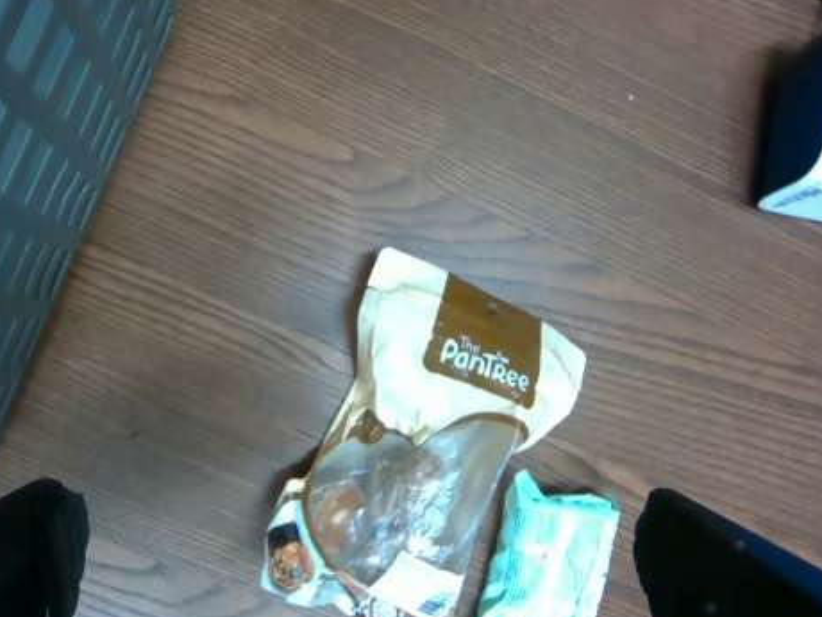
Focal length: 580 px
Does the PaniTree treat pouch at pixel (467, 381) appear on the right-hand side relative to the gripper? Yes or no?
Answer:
Yes
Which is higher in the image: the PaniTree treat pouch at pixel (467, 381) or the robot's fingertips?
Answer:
The PaniTree treat pouch at pixel (467, 381)
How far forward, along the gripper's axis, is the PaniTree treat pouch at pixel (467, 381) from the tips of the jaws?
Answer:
20.9 cm
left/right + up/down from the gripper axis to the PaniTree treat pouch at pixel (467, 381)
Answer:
6.3 cm to the right and 11.1 cm down
